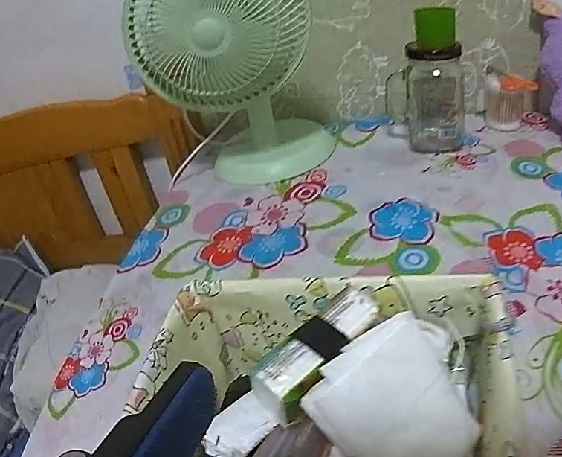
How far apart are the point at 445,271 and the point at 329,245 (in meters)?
0.12

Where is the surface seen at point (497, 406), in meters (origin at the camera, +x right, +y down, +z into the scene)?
(0.097, 0.084, 0.183)

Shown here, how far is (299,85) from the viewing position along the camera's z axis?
0.70 meters

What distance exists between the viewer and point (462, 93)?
1.706ft

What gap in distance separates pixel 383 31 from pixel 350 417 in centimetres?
58.5

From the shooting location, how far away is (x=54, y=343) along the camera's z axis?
0.54 m

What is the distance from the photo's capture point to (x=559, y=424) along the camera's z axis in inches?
9.37

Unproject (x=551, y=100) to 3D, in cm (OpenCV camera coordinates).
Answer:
(39.5, -19.8, 58.0)

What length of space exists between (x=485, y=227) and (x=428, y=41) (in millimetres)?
243

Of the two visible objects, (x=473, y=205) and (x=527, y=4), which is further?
(x=527, y=4)

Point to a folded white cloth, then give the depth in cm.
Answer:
(396, 416), 19.4 cm

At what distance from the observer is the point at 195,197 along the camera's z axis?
1.978 feet

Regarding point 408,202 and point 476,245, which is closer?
point 476,245

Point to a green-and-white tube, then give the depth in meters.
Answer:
(314, 349), 0.212 meters

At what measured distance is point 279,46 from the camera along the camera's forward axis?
0.47 meters

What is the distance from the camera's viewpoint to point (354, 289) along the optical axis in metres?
0.26

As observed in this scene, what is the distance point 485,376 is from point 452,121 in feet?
1.31

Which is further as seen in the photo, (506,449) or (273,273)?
(273,273)

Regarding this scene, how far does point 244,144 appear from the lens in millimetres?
650
